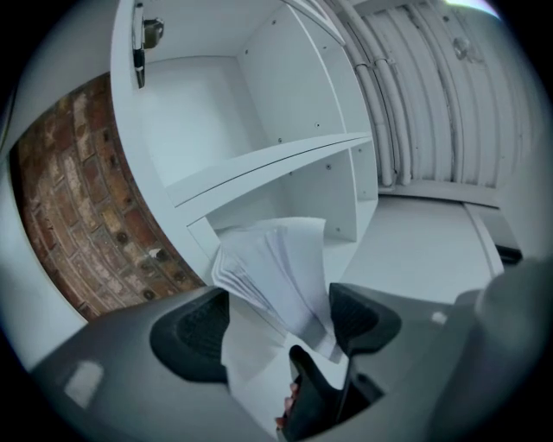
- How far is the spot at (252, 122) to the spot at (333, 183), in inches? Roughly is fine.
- My estimate is 12 in.
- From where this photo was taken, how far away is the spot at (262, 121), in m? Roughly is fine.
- Depth: 0.35 m.
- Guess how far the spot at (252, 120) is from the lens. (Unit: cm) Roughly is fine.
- It's about 35 cm away.
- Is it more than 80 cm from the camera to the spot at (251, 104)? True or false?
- false
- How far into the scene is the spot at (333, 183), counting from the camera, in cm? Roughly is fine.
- Depth: 32 cm.
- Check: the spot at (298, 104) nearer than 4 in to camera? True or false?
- false
